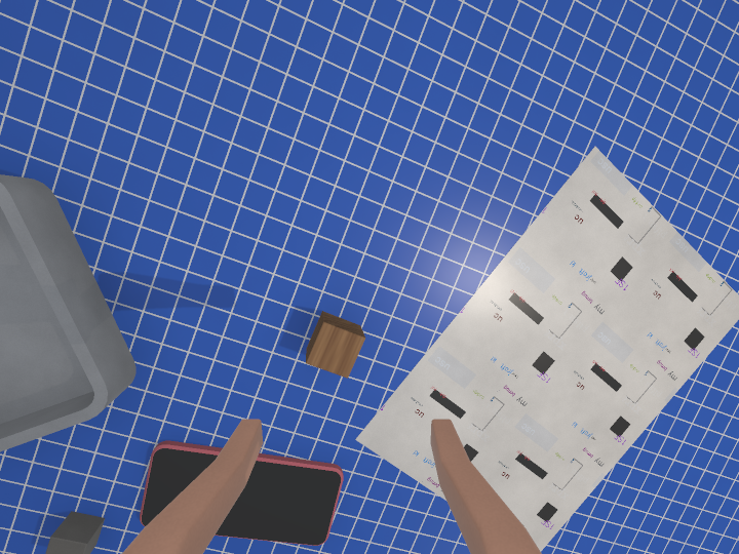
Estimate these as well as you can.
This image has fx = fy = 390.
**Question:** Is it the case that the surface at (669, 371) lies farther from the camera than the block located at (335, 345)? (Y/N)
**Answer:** Y

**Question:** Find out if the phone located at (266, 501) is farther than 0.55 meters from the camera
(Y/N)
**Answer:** N

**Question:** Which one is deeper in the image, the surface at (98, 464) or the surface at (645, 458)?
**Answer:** surface at (645, 458)

